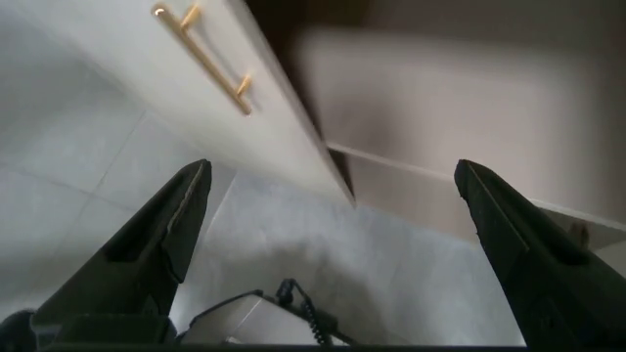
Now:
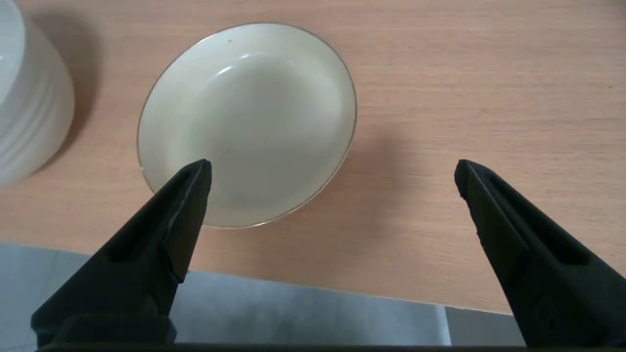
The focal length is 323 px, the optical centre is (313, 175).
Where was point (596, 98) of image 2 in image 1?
out of view
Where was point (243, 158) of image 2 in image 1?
out of view
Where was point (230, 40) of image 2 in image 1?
out of view
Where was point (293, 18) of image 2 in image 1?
out of view
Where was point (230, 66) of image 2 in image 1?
out of view
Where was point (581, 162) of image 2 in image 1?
out of view
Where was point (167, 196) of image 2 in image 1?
on the gripper
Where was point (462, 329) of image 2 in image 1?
out of view
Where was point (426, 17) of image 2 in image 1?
out of view
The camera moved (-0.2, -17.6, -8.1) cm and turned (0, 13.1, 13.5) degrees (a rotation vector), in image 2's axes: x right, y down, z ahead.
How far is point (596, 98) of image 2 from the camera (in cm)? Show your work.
Match in image 1: out of view, so can't triangulate
Depth ≈ 19.8 cm
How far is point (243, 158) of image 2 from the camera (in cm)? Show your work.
Match in image 1: out of view, so can't triangulate
Depth ≈ 20.8 cm
